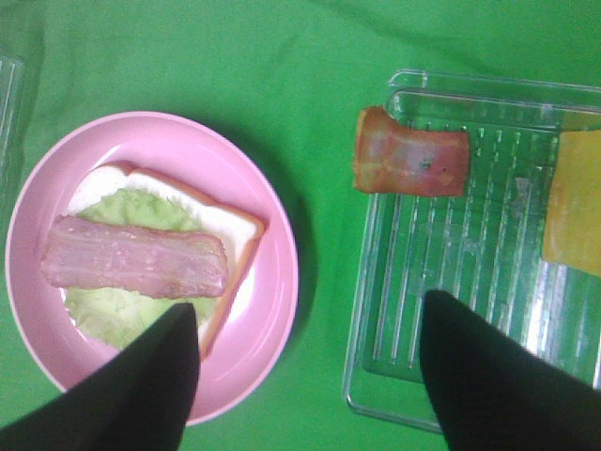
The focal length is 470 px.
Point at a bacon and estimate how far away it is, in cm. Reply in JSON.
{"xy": [160, 263], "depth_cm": 30.9}
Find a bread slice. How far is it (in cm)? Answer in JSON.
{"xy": [238, 229], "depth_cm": 30.6}
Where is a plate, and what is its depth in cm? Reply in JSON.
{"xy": [170, 145], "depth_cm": 33.0}
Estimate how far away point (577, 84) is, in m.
0.292
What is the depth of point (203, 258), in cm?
30.2
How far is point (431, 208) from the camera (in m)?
0.308
